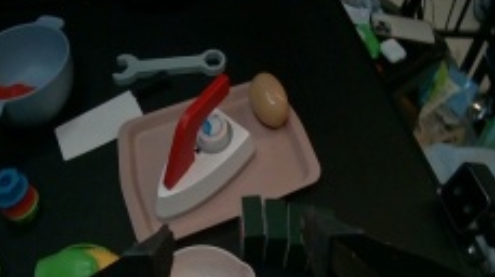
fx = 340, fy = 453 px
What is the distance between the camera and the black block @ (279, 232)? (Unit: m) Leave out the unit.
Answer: 0.313
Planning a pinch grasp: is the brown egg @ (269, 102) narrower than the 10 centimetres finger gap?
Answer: yes
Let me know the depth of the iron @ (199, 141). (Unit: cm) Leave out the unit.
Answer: 37.4
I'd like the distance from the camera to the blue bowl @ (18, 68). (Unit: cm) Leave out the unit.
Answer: 45.0
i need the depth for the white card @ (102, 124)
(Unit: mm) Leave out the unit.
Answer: 429
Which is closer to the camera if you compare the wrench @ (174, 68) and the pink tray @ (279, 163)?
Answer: pink tray
